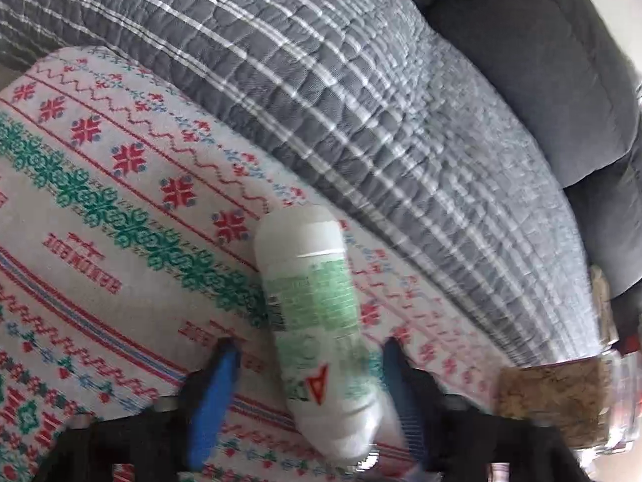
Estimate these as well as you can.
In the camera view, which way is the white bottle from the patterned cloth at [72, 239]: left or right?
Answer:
right
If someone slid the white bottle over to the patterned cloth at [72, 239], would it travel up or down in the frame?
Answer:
up
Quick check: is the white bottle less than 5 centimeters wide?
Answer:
yes
